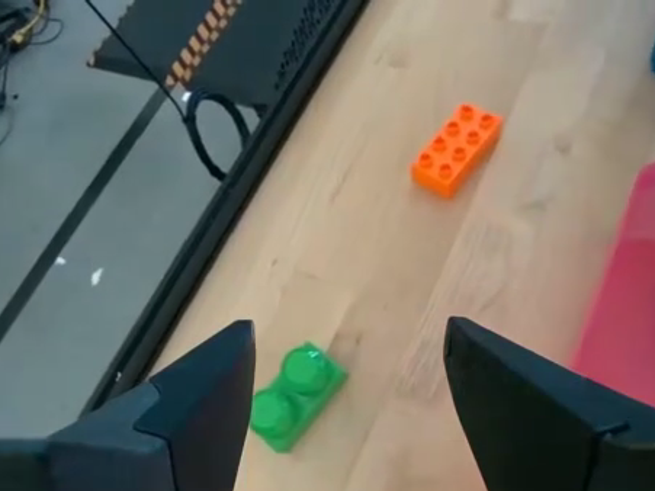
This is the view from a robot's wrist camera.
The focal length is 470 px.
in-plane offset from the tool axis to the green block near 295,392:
1.7 cm left and 11.0 cm down
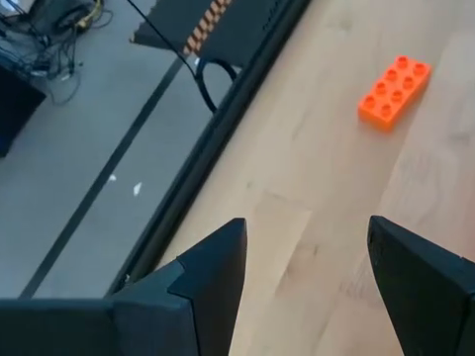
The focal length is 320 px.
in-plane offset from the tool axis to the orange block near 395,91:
9.0 cm right and 3.4 cm up
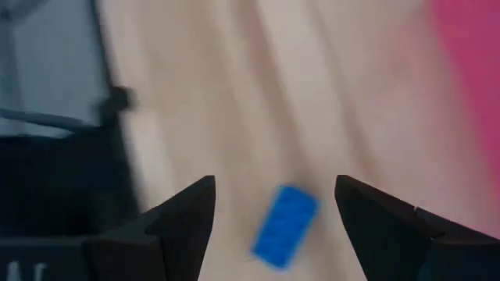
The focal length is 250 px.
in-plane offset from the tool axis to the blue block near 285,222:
1.6 cm right and 7.3 cm down
